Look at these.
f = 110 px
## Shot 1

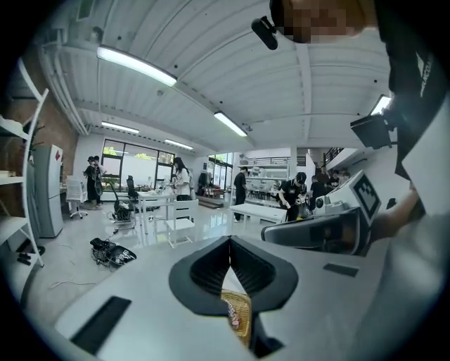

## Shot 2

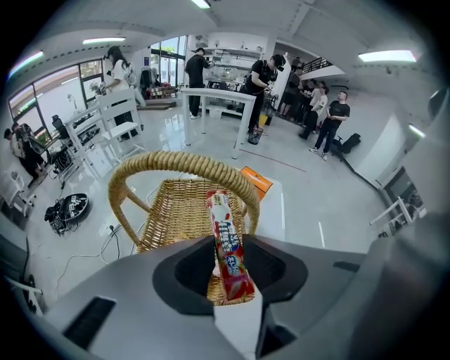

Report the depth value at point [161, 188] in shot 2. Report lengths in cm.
19
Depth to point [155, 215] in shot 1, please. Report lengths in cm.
264
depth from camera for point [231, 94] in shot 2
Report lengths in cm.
86
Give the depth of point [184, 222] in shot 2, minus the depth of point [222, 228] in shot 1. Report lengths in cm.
-231
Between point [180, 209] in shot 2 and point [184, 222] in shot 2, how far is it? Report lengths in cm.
3
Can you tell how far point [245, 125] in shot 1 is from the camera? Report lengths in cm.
277
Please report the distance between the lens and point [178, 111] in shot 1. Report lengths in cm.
227
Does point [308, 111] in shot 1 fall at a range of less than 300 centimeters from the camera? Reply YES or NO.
YES
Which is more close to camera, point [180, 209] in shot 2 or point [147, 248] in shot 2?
point [147, 248] in shot 2
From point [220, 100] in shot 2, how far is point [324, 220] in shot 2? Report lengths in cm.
398
